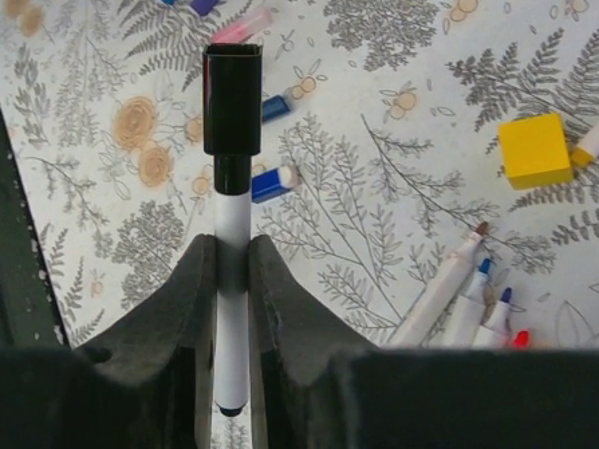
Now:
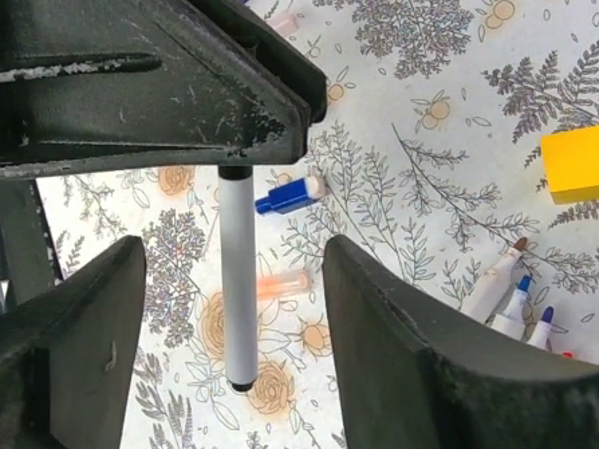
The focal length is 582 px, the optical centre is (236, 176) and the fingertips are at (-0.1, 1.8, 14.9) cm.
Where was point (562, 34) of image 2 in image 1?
[521, 26]
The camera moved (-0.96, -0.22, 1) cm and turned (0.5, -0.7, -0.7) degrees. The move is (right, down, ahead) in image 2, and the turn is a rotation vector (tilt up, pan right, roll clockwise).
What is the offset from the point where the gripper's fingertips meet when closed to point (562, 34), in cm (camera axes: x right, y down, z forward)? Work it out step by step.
In image 1: (521, 26)
Lens distortion: small
Without the rotation = (521, 26) rotated by (-0.5, 0.7, 0.7) degrees = (531, 34)
Disparity in x = 531 − 562 = -31 px
Pixels from centre = 531 − 236 = 295 px
Depth = (focal length × move right − pixels from centre × move ahead) ÷ disparity = (582 × (-0.96) − 295 × 1) ÷ (-31) = (-558.72 − 295) ÷ (-31) = -853.72 ÷ (-31) = 27.5 cm
Right of the camera ≈ 15.6 cm
Down from the camera ≈ -6.8 cm
From the fingertips = (right, down, depth) − fingertips = (15.6, -6.8, 27.5) − (-0.1, 1.8, 14.9) = (15.7, -8.6, 12.6) cm
Between the fingers? no
